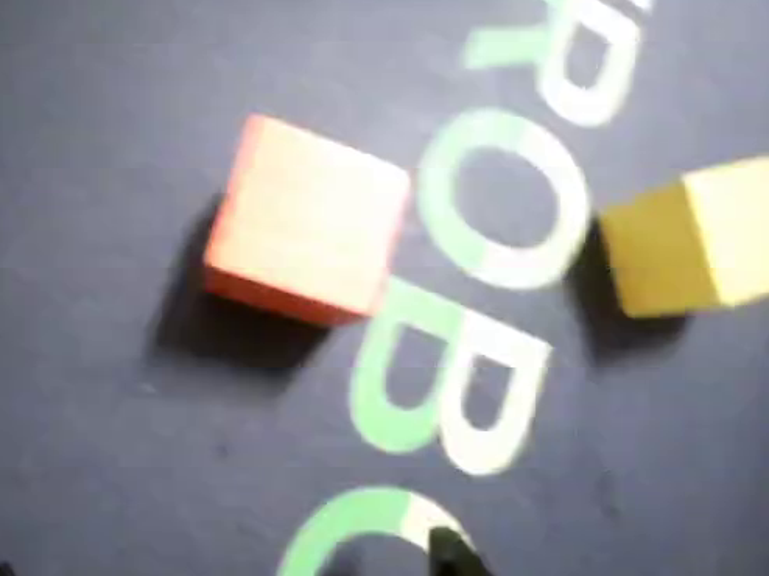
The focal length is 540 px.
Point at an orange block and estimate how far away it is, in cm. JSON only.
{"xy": [310, 215], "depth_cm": 8.9}
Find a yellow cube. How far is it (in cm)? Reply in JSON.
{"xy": [709, 240], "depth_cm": 12.0}
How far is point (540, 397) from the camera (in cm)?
13.6
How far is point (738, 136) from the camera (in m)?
0.166
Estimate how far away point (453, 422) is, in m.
0.128
